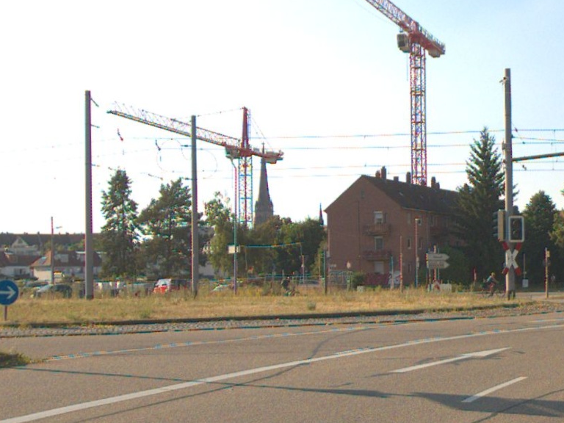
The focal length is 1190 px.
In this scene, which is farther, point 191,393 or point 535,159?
point 535,159

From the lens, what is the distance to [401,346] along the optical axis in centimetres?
2228

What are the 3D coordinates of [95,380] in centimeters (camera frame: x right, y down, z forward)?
(-252, 220, 1664)

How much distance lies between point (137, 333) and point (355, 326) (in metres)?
5.34

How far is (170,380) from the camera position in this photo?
54.4ft

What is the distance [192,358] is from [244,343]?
3424 mm

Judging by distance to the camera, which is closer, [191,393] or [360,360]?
[191,393]

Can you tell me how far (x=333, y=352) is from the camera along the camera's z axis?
68.5 ft

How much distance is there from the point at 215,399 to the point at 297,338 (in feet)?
33.8

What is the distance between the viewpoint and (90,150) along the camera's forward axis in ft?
170

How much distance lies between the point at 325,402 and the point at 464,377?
342 centimetres

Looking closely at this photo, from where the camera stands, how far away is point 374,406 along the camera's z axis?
13156 mm

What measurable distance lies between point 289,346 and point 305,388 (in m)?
7.12

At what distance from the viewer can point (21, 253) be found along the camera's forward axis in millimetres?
29484

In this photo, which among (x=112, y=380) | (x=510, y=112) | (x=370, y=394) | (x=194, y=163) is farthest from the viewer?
(x=194, y=163)

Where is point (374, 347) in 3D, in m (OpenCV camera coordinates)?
(1.72, 2.43, 22.14)

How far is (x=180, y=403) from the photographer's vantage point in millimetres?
13844

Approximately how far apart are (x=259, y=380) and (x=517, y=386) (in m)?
3.66

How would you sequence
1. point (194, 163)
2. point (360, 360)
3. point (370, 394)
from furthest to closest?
point (194, 163) > point (360, 360) > point (370, 394)

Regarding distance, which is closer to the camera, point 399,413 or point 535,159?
point 399,413

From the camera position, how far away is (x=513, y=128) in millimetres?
45596

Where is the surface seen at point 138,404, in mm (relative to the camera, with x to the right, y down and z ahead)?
(-1632, 2106, 13866)

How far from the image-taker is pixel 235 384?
16006 mm
